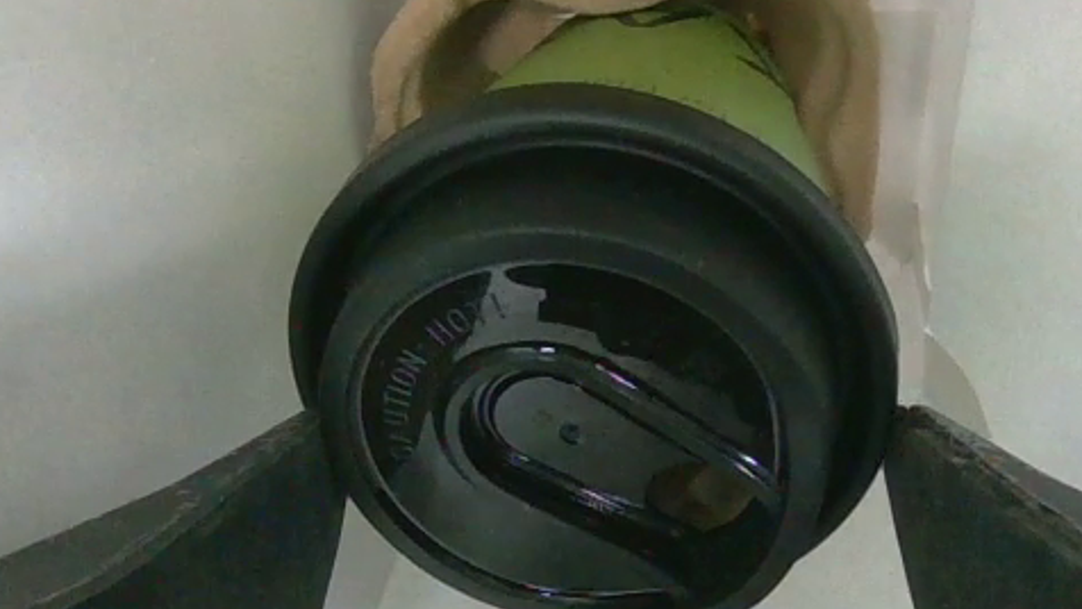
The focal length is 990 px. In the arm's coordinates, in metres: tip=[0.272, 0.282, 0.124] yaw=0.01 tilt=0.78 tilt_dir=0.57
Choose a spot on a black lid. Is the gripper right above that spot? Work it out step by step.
Black lid: at (592, 335)
Where the gripper would land: (614, 425)
Error right in the image ≈ -0.011 m
Error up in the image ≈ 0.024 m
Image right, in the arm's axes = (cos(yaw), sin(yaw)) = (cos(0.01), sin(0.01)) = (1.000, 0.010)
Image up, in the arm's axes = (-sin(yaw), cos(yaw)) = (-0.010, 1.000)
Move = error right × image right + error up × image up = -0.011 × (1.000, 0.010) + 0.024 × (-0.010, 1.000) = (-0.011, 0.024) m
Goal = tip + move = (0.272, 0.282) + (-0.011, 0.024) = (0.261, 0.306) m
Distance to move = √((-0.011)² + 0.024²) = 0.026 m
Lined up (within 0.02 m)? 0.026 ≥ 0.02, so no
